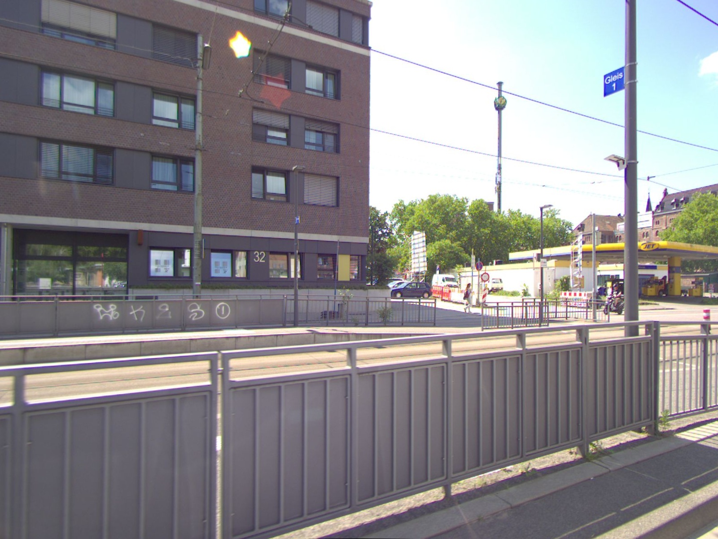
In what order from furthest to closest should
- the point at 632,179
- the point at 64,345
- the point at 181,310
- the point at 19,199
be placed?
1. the point at 19,199
2. the point at 181,310
3. the point at 64,345
4. the point at 632,179

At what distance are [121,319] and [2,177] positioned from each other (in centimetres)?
1154

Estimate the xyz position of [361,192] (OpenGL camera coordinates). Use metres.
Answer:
(0.11, 4.23, -25.49)

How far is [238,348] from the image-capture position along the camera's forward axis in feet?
33.0

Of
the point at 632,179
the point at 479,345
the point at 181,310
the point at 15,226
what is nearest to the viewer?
the point at 632,179

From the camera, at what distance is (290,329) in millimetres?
11053

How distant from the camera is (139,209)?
2008 cm

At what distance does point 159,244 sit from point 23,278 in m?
5.89

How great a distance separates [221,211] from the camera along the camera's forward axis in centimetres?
2179

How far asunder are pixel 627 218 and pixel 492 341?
317 inches

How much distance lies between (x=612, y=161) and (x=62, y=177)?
21.1m

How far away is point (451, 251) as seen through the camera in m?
75.0

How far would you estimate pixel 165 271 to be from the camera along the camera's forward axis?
68.6 ft

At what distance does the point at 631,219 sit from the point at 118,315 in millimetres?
11343

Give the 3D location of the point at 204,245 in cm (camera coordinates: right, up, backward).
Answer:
(-748, 112, -2147)

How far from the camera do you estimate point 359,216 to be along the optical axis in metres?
25.4

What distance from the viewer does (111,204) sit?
19.6 m

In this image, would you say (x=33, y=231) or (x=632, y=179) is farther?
(x=33, y=231)

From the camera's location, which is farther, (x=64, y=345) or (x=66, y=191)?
(x=66, y=191)

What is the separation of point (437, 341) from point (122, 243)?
1716 centimetres

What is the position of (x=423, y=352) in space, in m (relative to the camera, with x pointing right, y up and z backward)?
(1.43, -1.76, -9.73)

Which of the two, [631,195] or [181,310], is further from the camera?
[181,310]

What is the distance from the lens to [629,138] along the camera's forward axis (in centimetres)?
397
